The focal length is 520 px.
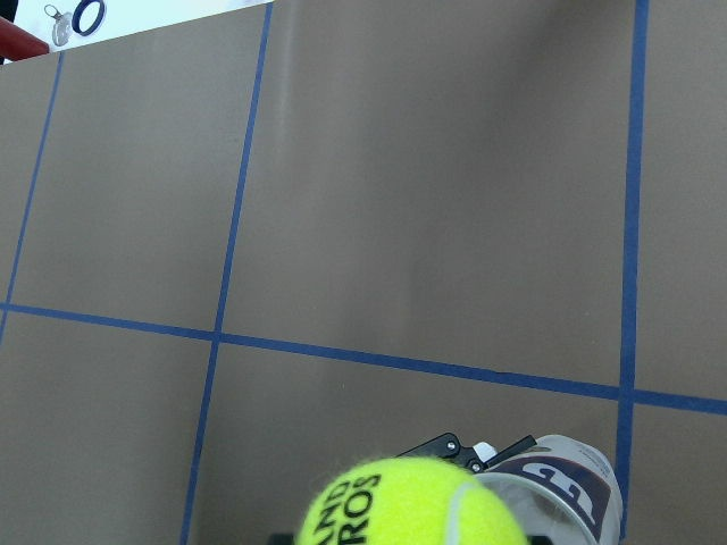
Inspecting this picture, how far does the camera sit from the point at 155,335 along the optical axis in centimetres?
61.5

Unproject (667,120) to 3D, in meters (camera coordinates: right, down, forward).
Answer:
(0.237, -0.117, 0.408)

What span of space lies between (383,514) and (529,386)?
1.076 ft

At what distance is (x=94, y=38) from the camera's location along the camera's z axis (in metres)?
0.922

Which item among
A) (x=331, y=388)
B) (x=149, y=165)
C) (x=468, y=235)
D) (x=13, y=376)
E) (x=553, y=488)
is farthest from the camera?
(x=13, y=376)

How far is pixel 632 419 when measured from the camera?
1.260 ft

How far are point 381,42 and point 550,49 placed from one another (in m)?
0.172

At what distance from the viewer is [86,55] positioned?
0.774 m

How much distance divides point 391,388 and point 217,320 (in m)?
0.219

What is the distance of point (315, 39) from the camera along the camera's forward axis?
0.582m

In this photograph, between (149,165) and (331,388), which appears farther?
(149,165)

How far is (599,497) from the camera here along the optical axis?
245 mm

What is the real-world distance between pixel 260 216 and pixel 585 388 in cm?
36.4

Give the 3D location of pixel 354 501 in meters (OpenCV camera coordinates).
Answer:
(-0.002, 0.056, 0.127)

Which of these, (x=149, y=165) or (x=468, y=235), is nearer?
(x=468, y=235)

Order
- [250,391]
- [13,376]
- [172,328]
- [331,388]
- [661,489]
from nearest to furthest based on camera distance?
[661,489] < [331,388] < [250,391] < [172,328] < [13,376]

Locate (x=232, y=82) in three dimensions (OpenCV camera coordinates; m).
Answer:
(-0.158, -0.226, 0.629)

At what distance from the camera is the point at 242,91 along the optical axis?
619 millimetres

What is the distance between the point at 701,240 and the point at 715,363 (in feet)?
0.294

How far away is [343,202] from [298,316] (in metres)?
0.124

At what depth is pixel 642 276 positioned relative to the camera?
39.7 centimetres

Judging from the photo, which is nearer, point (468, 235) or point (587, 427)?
point (587, 427)

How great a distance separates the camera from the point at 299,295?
1.752 ft
